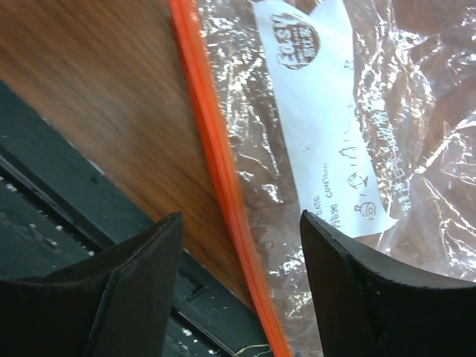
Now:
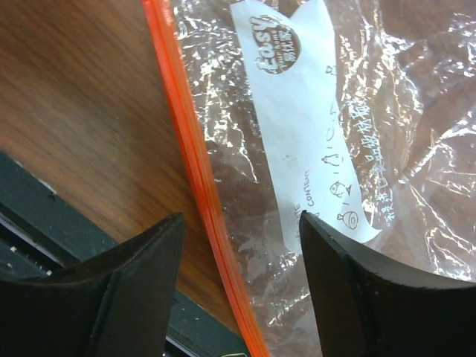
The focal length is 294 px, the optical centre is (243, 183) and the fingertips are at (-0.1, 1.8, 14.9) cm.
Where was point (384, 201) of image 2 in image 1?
[401, 191]
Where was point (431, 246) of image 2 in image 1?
[445, 237]
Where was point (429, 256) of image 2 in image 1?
[444, 247]
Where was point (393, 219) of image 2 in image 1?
[410, 209]
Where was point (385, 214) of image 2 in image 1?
[402, 204]
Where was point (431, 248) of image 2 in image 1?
[446, 239]
